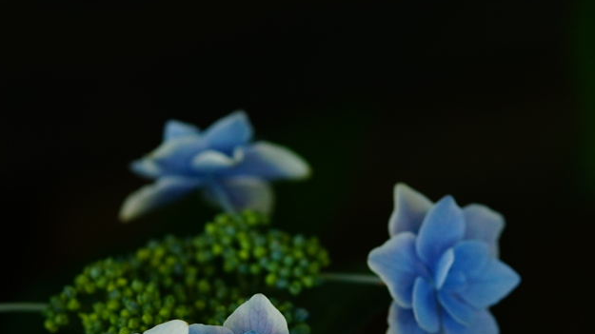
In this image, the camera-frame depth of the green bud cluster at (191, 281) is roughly 24.0 cm.
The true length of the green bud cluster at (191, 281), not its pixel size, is 5.9 cm.
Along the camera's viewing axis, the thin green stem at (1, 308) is 23.4 cm out.
